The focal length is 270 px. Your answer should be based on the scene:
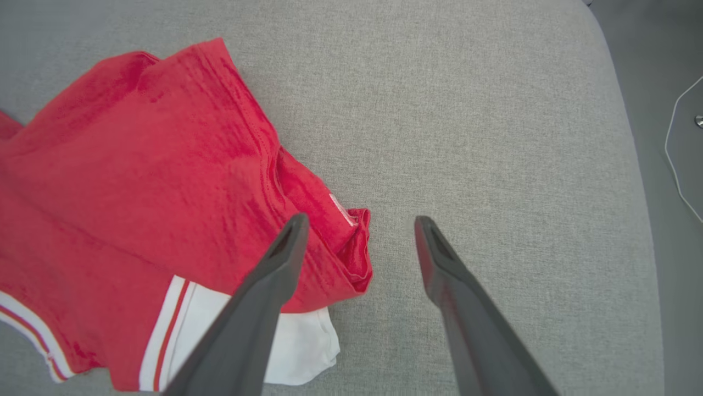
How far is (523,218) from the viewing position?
0.663 ft

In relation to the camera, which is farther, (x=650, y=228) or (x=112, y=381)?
(x=650, y=228)

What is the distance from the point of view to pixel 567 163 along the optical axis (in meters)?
0.216

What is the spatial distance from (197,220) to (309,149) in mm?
92

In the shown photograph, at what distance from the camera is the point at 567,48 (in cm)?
25.6

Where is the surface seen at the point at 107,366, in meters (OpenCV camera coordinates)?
(-0.157, 0.110, 0.166)

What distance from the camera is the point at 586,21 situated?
277mm

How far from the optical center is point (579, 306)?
0.186 m

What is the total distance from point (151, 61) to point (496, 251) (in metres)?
0.302

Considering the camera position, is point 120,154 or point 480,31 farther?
point 480,31

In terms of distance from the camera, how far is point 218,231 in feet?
0.577

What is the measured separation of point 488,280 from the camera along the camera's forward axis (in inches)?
7.45

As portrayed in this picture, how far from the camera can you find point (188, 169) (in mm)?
183

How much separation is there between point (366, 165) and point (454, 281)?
14.2cm

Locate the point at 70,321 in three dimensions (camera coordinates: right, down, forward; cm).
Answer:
(-19.0, 8.4, 17.2)

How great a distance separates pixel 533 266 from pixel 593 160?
0.111 meters

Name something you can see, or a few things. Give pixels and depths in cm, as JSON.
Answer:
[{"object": "garment", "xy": [137, 192], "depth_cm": 18.0}]

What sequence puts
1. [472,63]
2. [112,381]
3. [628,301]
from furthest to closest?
[472,63], [628,301], [112,381]
